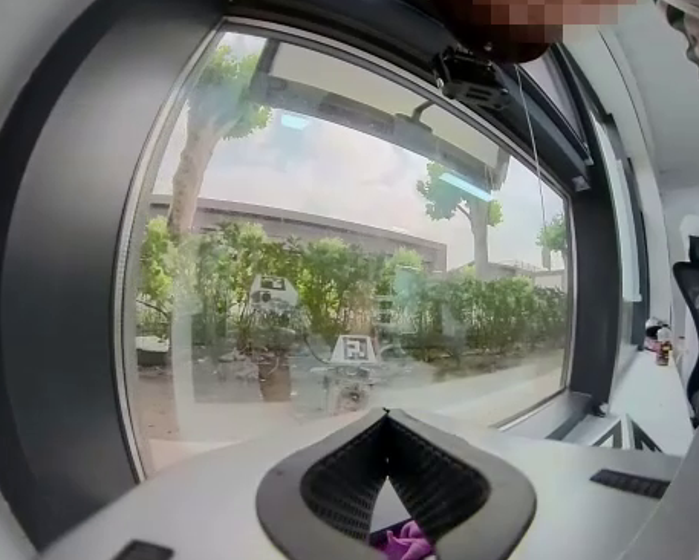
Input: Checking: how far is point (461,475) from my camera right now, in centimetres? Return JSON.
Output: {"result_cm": 5.2}
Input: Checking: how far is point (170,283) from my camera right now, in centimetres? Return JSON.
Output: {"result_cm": 19.8}
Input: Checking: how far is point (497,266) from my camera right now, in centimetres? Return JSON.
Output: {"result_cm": 35.3}
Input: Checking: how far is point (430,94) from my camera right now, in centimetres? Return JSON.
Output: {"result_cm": 30.4}
